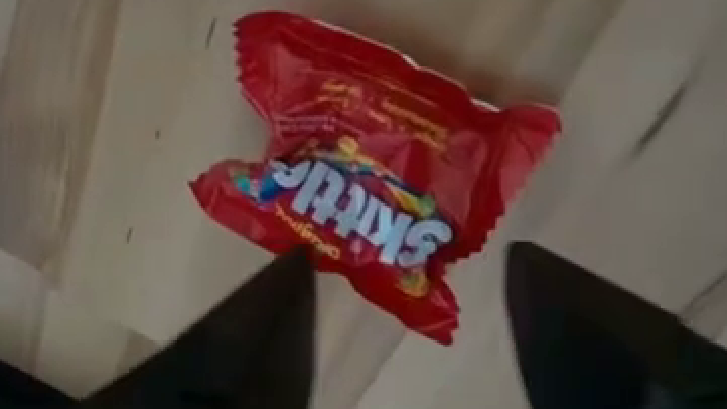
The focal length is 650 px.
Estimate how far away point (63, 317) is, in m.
0.240
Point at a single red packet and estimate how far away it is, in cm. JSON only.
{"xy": [369, 176], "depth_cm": 15.2}
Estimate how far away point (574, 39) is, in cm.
14.6
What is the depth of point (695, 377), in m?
0.062
